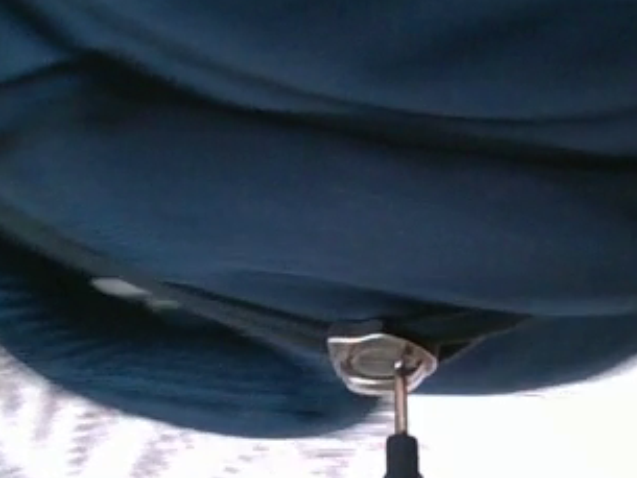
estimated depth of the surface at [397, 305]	13cm
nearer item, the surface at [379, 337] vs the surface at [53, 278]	the surface at [379, 337]
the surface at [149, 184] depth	14cm
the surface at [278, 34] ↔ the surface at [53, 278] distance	9cm
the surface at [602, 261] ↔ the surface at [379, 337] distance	4cm
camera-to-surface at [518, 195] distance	12cm
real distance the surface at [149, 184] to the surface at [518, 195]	6cm
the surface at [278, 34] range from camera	13cm
